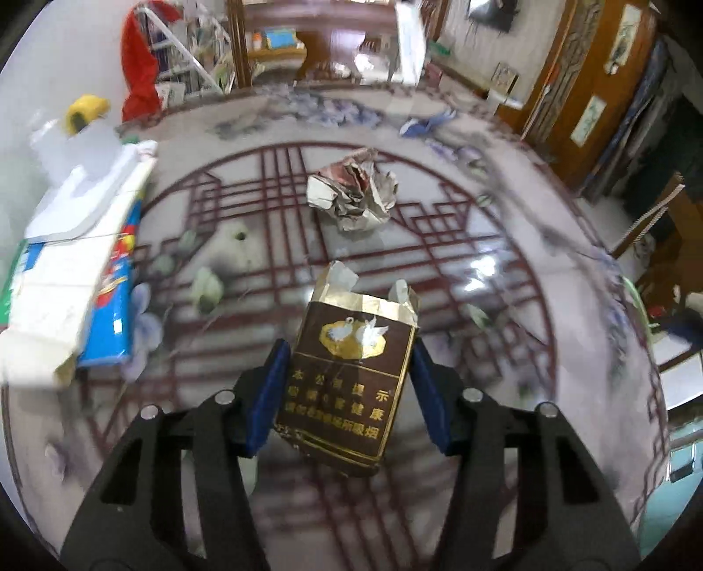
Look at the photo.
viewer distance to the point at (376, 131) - 12.8 in
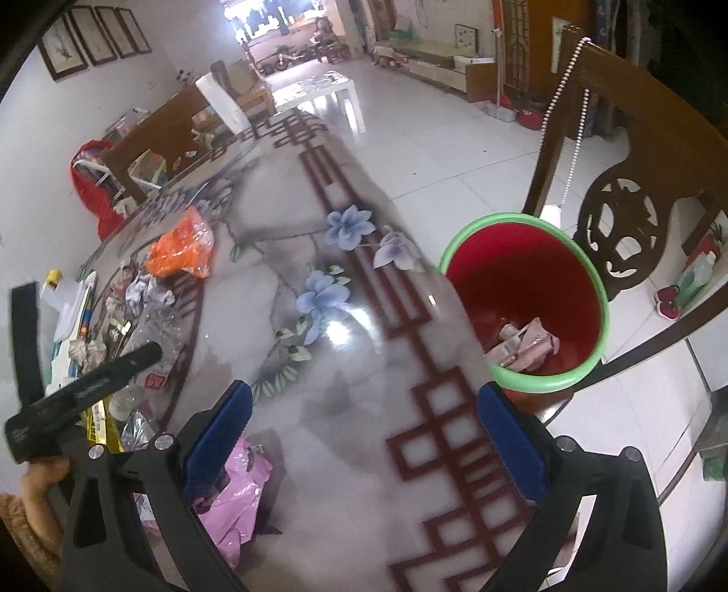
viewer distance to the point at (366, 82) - 90.2 in
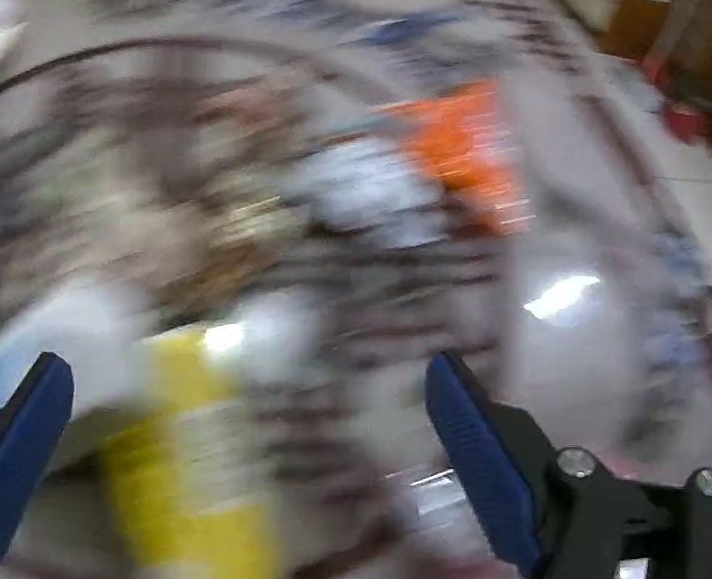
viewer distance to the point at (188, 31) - 16.2 in
